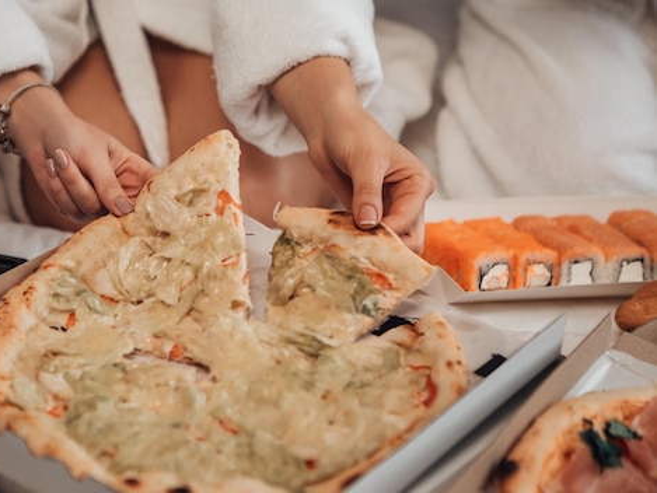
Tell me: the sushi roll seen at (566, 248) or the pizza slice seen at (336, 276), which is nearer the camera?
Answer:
The pizza slice.
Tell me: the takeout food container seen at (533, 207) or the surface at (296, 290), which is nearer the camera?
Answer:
The surface at (296, 290).
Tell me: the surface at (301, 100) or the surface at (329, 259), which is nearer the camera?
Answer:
The surface at (329, 259).
